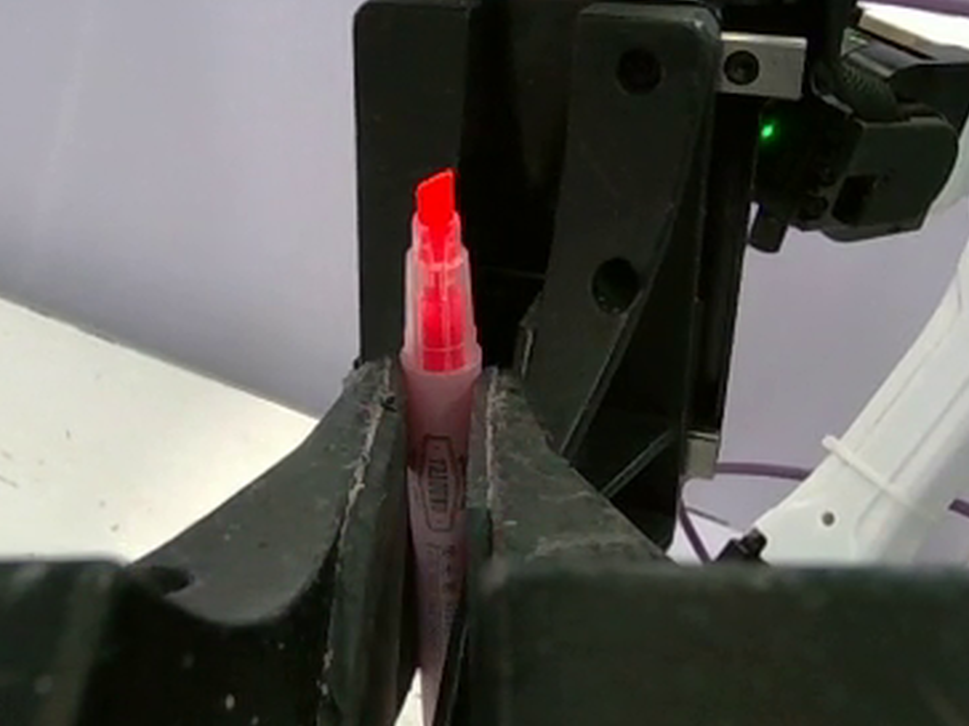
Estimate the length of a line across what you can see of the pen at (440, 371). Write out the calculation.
Real span ≈ 6.8 cm
Opposite edges: (440, 174), (440, 674)
Apparent span = 674 − 174 = 500 px
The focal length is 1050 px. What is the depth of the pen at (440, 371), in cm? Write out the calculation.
Distance from the camera = focal length × real span ÷ apparent span = 1050 × 6.8 ÷ 500 = 14.3 cm
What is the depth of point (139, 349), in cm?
77.6
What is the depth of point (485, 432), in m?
0.12
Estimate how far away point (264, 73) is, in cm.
76.6
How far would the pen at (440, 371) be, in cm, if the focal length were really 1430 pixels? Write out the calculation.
Distance from the camera = focal length × real span ÷ apparent span = 1430 × 6.8 ÷ 500 = 19.4 cm
